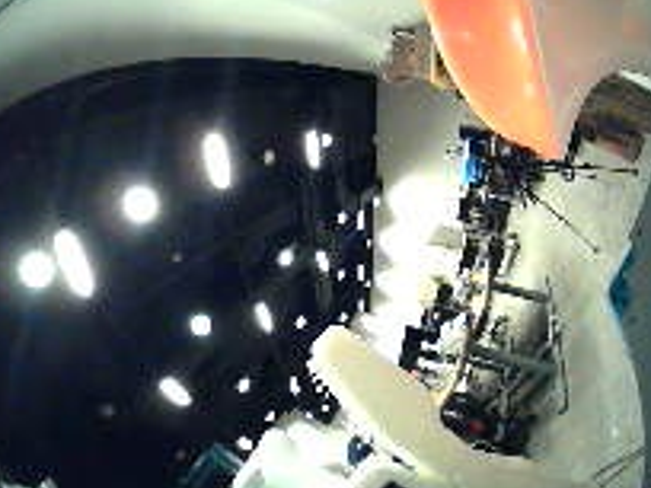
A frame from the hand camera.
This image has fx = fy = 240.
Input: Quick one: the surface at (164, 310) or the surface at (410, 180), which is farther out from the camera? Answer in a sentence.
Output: Of the two, the surface at (410, 180) and the surface at (164, 310), the farther is the surface at (410, 180).
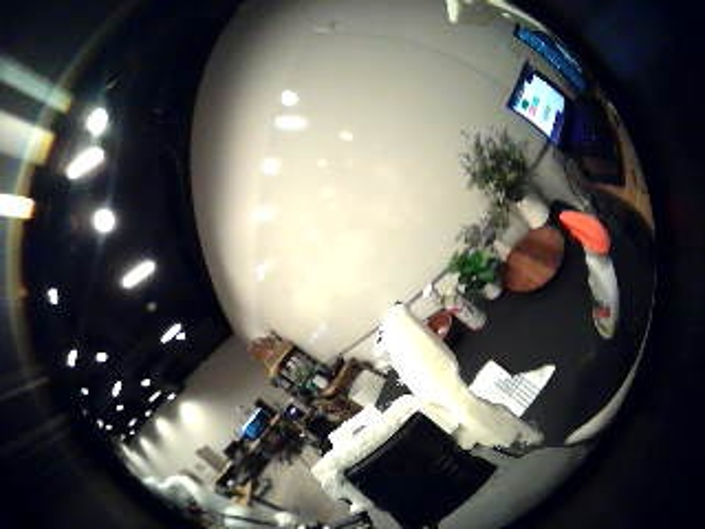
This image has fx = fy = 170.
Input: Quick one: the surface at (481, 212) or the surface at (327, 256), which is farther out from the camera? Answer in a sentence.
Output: Of the two, the surface at (327, 256) and the surface at (481, 212), the farther is the surface at (327, 256).
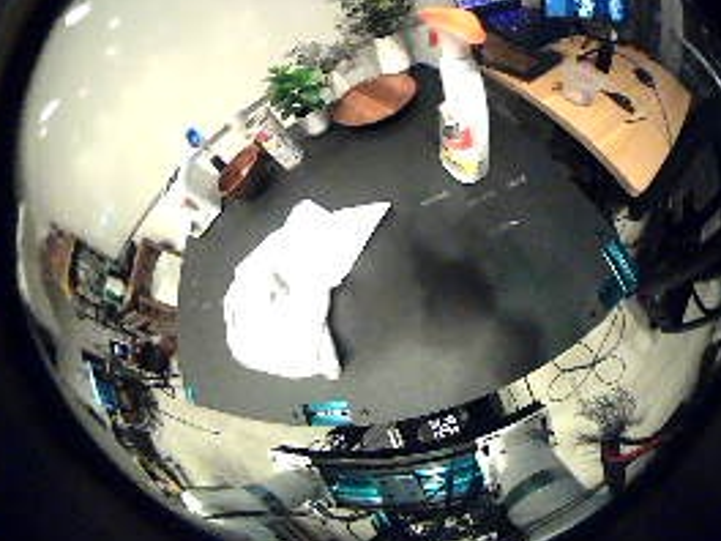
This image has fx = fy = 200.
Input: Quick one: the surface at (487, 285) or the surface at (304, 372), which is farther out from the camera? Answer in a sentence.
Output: Of the two, the surface at (304, 372) and the surface at (487, 285), the farther is the surface at (304, 372).
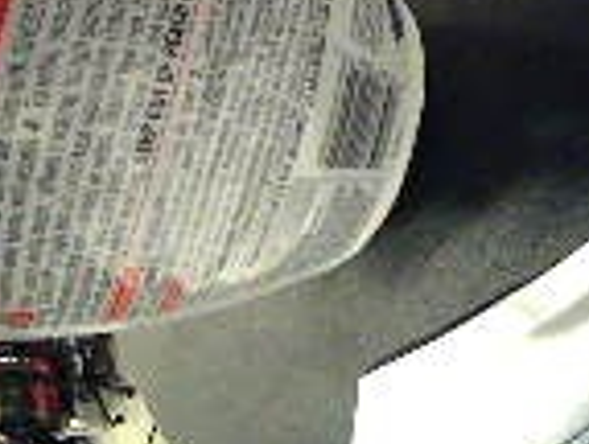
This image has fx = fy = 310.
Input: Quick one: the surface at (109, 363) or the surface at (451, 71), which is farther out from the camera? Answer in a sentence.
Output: Of the two, the surface at (451, 71) and the surface at (109, 363), the farther is the surface at (109, 363).
